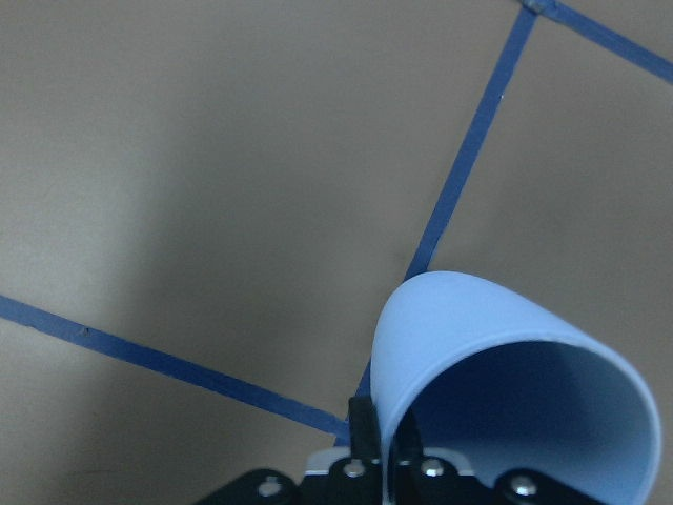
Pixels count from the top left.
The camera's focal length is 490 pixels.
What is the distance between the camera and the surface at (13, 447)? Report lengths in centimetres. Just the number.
23.4

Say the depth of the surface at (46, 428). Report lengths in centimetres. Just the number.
23.5

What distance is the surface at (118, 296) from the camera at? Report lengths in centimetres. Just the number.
23.4

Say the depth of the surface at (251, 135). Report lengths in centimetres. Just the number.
23.6

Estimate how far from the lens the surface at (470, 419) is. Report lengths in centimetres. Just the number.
21.1

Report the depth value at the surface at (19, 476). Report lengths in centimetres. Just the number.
23.5

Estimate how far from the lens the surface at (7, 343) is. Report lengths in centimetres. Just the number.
23.0

